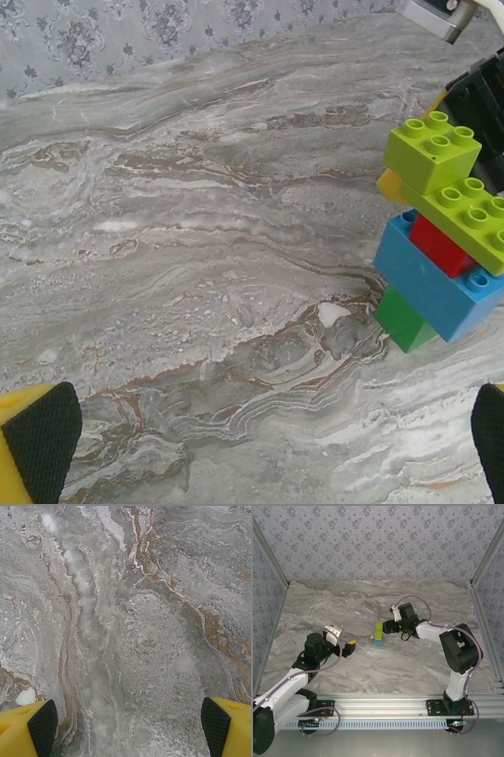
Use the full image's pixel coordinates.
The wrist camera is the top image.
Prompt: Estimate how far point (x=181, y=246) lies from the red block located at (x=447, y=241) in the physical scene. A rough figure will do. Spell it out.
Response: Eight inches

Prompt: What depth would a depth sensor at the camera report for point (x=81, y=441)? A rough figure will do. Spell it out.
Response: Nine inches

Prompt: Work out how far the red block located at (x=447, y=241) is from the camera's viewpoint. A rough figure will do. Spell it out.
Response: Eight inches

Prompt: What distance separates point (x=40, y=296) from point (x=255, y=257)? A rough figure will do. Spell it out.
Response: Six inches

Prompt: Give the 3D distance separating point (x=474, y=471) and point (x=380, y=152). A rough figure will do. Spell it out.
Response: Eleven inches

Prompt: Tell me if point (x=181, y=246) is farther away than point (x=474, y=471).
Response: Yes

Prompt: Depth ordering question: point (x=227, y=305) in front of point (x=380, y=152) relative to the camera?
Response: Yes

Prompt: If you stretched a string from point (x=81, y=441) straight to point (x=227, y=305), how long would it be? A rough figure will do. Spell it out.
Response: Five inches

